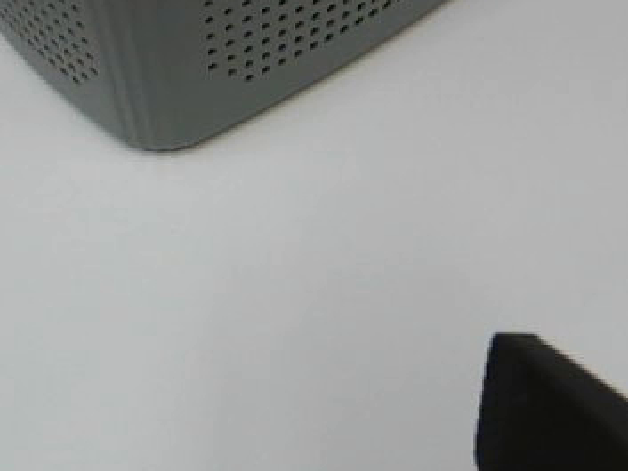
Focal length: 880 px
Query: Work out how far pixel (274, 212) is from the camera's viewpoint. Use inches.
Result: about 17.6 inches
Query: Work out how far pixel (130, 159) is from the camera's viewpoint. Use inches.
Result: about 18.3 inches
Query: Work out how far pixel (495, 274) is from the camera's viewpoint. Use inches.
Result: about 16.8 inches
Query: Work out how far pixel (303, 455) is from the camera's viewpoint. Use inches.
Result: about 14.7 inches
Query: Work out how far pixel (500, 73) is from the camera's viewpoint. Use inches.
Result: about 19.9 inches
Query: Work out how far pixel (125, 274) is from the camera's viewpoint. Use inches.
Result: about 16.6 inches
